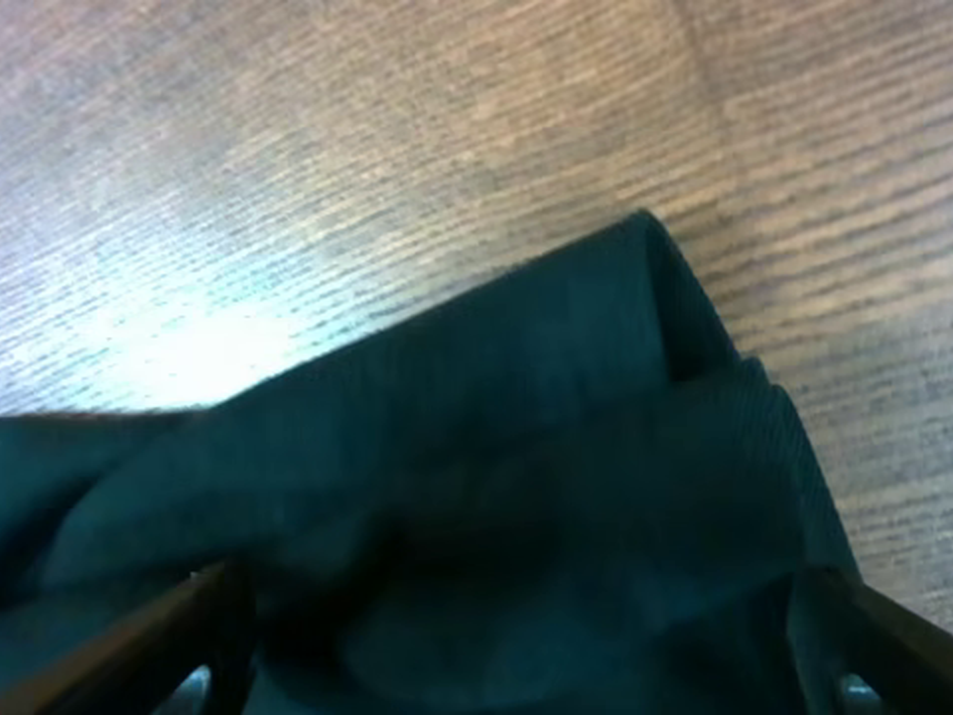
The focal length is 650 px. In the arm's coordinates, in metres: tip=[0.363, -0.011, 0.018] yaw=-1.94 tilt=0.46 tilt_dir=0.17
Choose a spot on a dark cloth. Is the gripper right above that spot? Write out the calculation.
Dark cloth: pixel (513, 495)
Spot straight below the gripper: (564, 546)
Gap right in the picture: about -0.010 m
Gap up in the picture: about 0.008 m
Picture right, in the arm's axes = (cos(yaw), sin(yaw)) = (cos(-1.94), sin(-1.94)) = (-0.361, -0.933)
Picture up, in the arm's axes = (-sin(yaw), cos(yaw)) = (0.933, -0.361)
Move = gap right * picture right + gap up * picture up = -0.010 * (-0.361, -0.933) + 0.008 * (0.933, -0.361) = (0.011, 0.006) m
New position = tip + move = (0.363, -0.011) + (0.011, 0.006) = (0.374, -0.005) m
Distance to move = sqrt(0.011^2 + 0.006^2) = 0.013 m
Lined up (within 0.02 m)? 0.013 < 0.02, so yes
